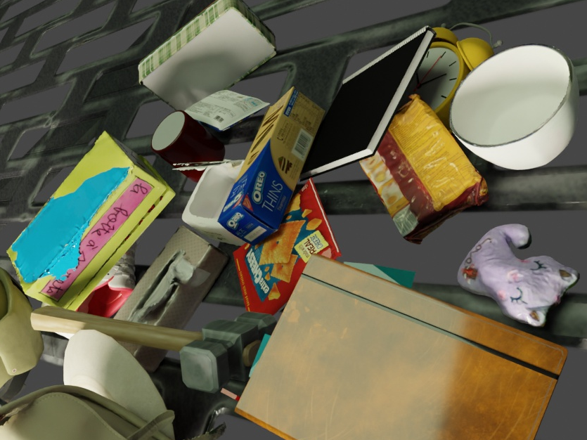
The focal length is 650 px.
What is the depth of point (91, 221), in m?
0.817
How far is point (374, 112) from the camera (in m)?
0.721
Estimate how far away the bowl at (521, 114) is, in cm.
60.5
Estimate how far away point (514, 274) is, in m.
0.533
